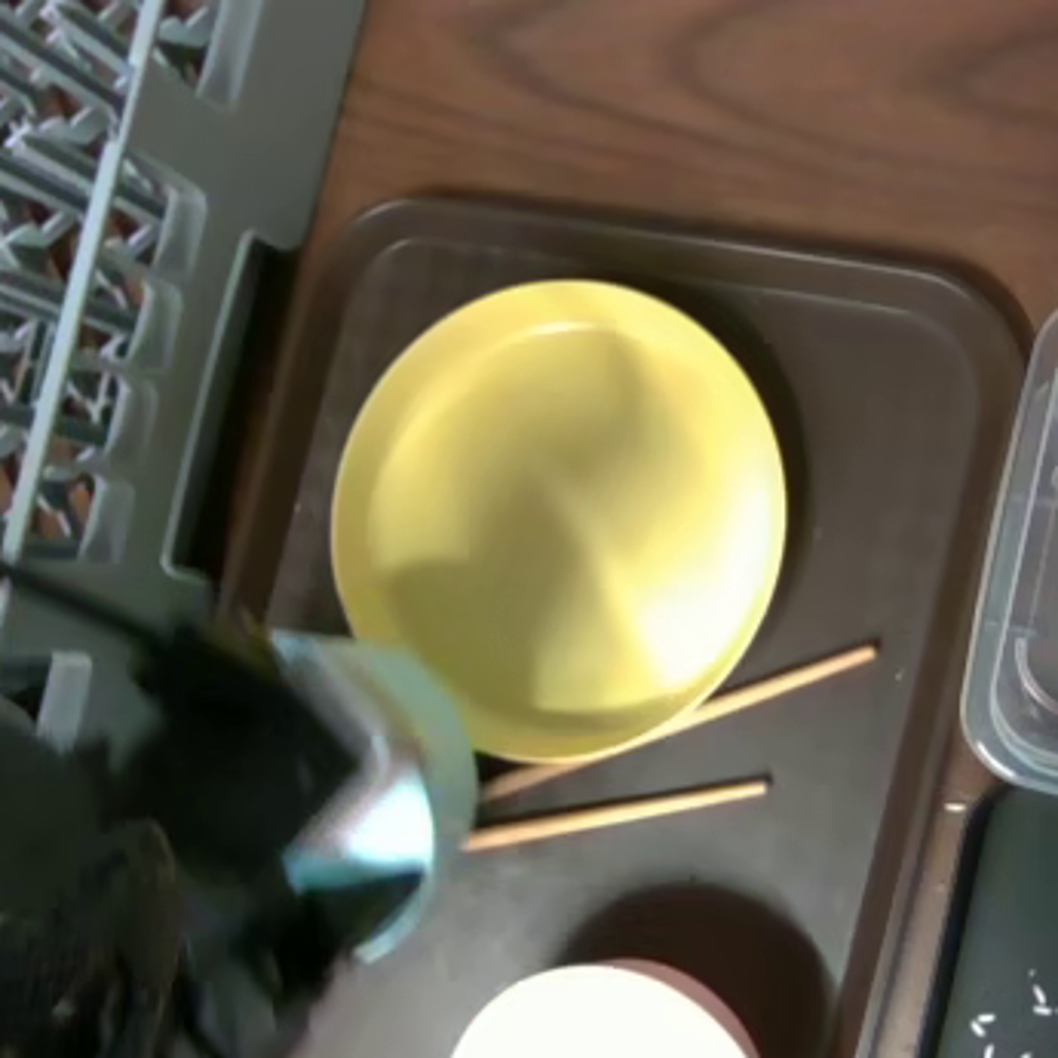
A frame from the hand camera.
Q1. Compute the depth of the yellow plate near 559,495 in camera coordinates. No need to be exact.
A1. 40 cm.

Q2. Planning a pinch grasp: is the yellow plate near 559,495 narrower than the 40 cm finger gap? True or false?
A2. True.

